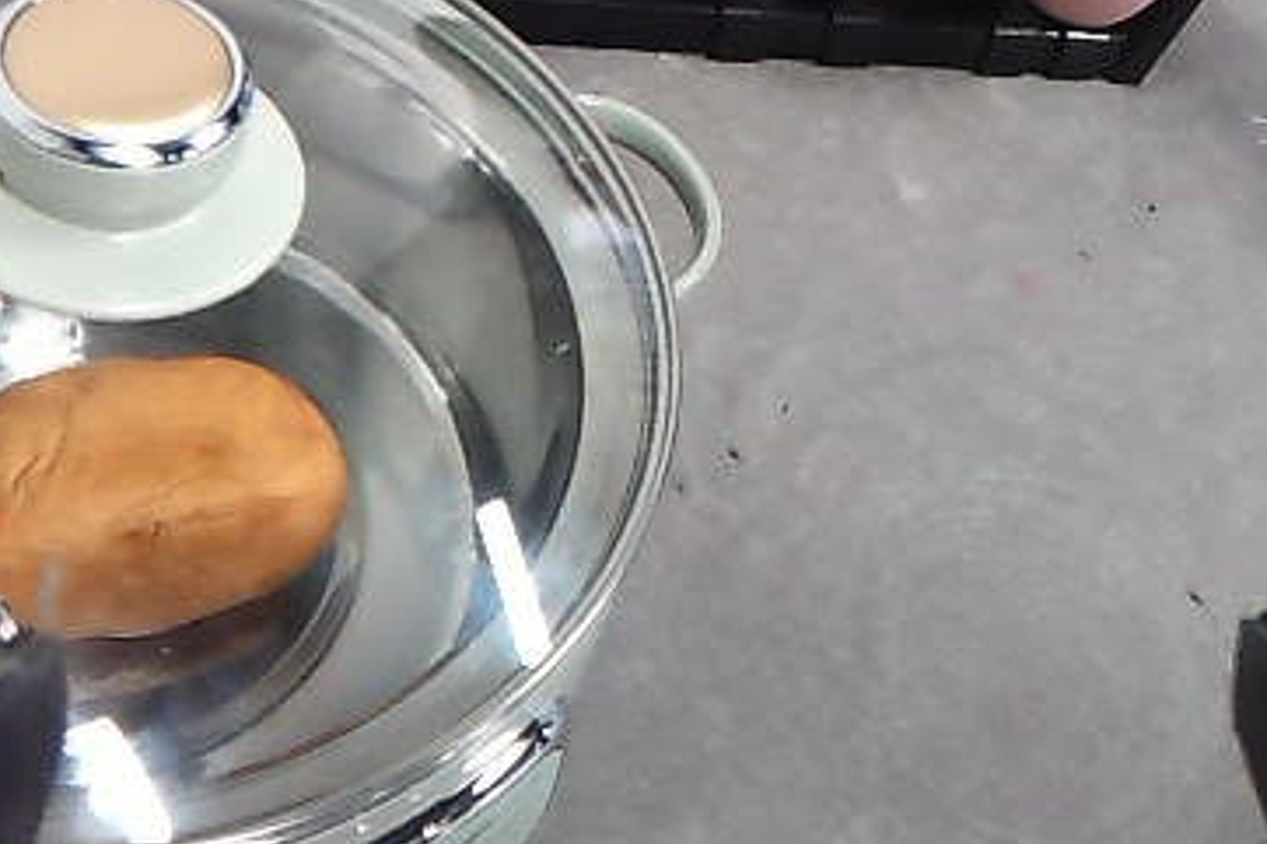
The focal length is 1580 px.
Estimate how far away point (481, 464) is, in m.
0.426
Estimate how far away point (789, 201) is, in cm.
60.7
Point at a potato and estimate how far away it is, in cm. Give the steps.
Pixel: (131, 495)
Edge pixels: (119, 358), (119, 635)
Size in the image = 635 − 358 = 277 px
True size ≈ 6.1 cm
Distance from the camera = focal length × true size / size in the image = 1580 × 6.1 / 277 = 34.8 cm
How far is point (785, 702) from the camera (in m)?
0.469
